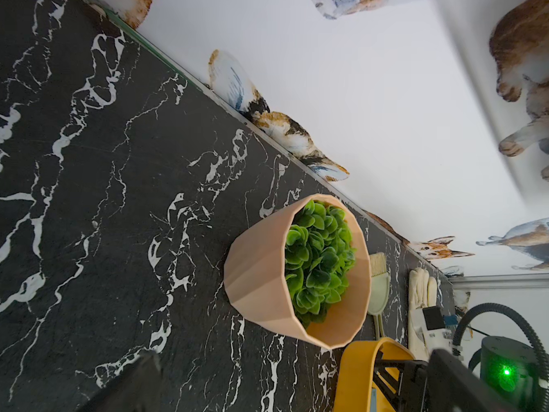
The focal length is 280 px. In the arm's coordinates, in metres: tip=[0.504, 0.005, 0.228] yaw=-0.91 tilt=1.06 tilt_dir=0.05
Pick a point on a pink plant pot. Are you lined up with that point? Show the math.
Pink plant pot: at (255, 285)
Going straight down, the gripper lands at: (119, 331)
Error right in the image ≈ 0.082 m
Error up in the image ≈ 0.037 m
Image right, in the arm's axes = (cos(yaw), sin(yaw)) = (cos(-0.91), sin(-0.91)) = (0.614, -0.790)
Image up, in the arm's axes = (-sin(yaw), cos(yaw)) = (0.790, 0.614)
Move = error right × image right + error up × image up = 0.082 × (0.614, -0.790) + 0.037 × (0.790, 0.614) = (0.080, -0.042) m
New position = tip + move = (0.504, 0.005) + (0.080, -0.042) = (0.584, -0.037) m
Length of the move = √(0.080² + (-0.042)²) = 0.090 m
Lined up (within 0.02 m)? 0.090 ≥ 0.02, so no
